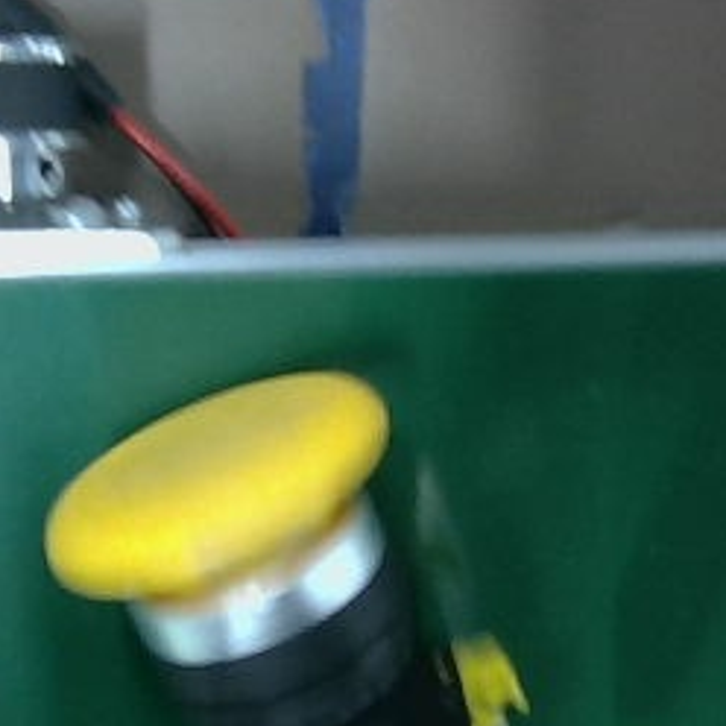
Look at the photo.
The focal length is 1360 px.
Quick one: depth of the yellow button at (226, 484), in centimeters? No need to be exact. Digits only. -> 15
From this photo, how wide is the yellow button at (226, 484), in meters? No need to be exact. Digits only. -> 0.02
